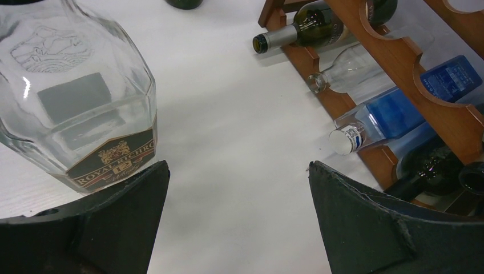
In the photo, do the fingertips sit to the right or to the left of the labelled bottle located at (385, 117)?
left
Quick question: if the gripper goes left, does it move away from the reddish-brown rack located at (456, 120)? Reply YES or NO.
YES
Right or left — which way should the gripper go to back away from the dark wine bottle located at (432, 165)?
left
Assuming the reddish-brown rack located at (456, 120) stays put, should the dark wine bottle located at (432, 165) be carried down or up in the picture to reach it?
up
